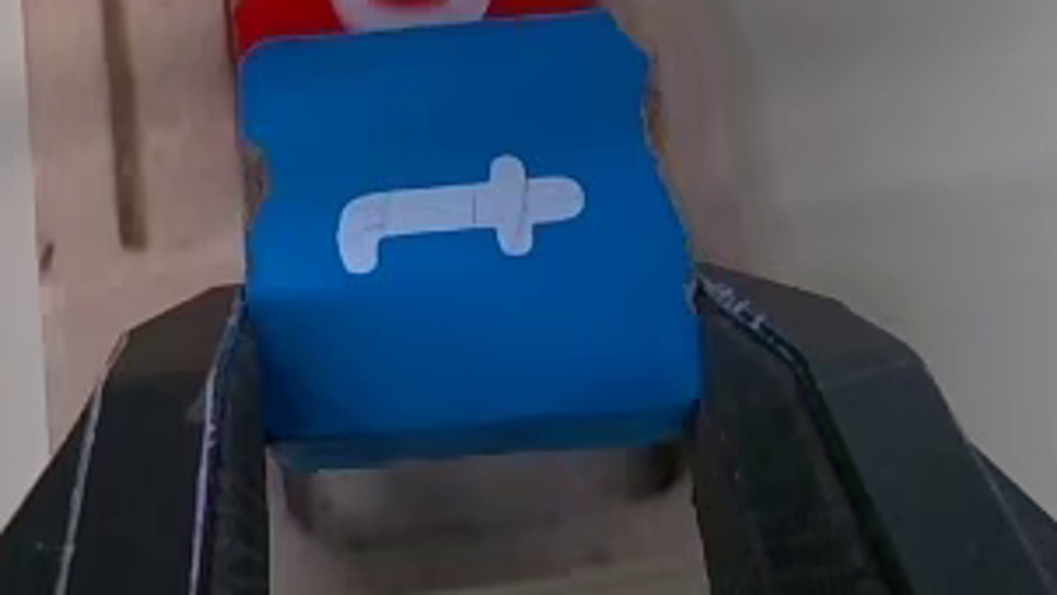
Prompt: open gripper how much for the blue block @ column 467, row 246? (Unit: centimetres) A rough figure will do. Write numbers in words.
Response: Three centimetres

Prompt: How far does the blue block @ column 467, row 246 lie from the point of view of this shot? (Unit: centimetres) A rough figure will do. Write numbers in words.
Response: Ten centimetres

